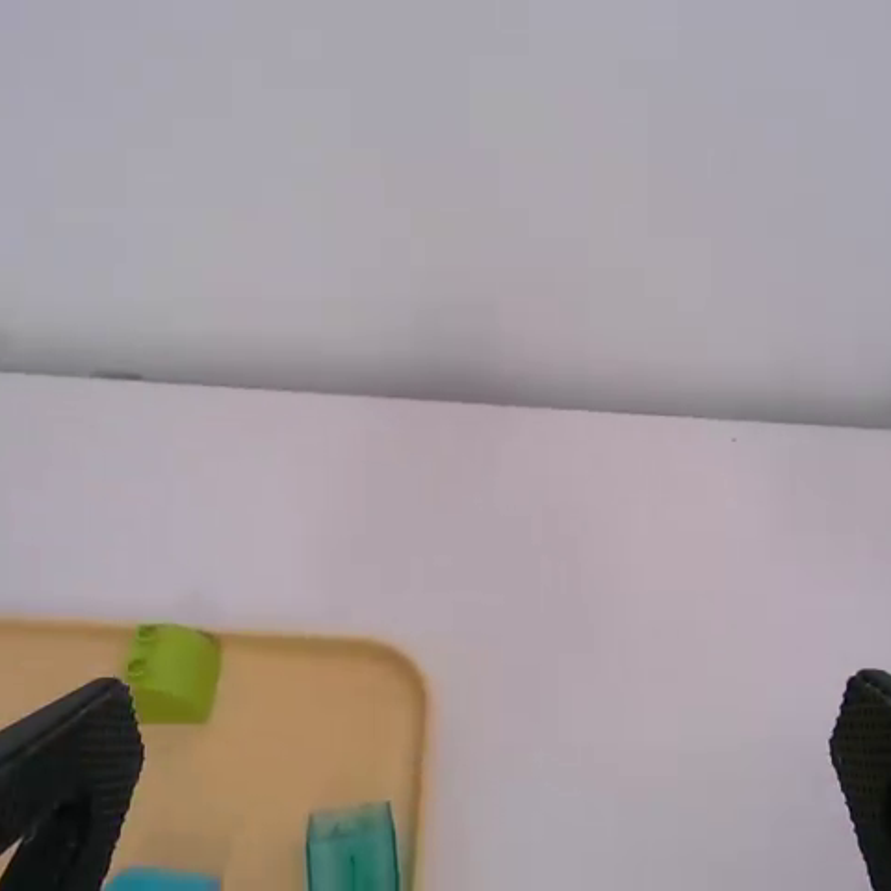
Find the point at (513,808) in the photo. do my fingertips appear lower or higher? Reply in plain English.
The fingertips are higher in the photo.
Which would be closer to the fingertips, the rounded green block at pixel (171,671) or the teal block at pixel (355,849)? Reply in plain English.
Between the teal block at pixel (355,849) and the rounded green block at pixel (171,671), the end-of-arm tool is nearest to the teal block.
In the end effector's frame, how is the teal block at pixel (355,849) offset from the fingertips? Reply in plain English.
In the end effector's own frame, reaching the teal block at pixel (355,849) takes a move of 2.0 inches left, 7.3 inches down and 4.4 inches forward.
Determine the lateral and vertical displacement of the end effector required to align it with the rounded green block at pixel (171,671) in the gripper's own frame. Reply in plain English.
The sideways and vertical offset from the gripper's axis to the rounded green block at pixel (171,671) is 5.3 inches left and 5.8 inches down.
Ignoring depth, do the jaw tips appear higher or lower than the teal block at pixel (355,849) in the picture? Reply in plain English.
In the picture, the jaw tips appear higher than the teal block at pixel (355,849).
